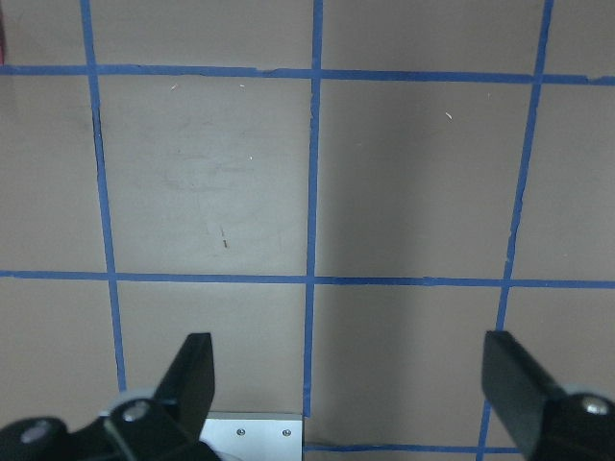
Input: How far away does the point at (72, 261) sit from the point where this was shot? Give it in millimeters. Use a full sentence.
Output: Looking through the camera, the point at (72, 261) is about 540 mm away.
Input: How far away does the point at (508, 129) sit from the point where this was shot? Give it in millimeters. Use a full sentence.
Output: Looking through the camera, the point at (508, 129) is about 500 mm away.
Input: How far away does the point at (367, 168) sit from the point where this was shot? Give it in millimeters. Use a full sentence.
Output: Looking through the camera, the point at (367, 168) is about 511 mm away.
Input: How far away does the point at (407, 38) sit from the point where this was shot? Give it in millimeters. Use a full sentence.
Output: Looking through the camera, the point at (407, 38) is about 473 mm away.
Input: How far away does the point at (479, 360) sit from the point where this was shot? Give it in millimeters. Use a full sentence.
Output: Looking through the camera, the point at (479, 360) is about 582 mm away.
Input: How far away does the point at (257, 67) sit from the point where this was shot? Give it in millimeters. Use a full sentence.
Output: Looking through the camera, the point at (257, 67) is about 480 mm away.
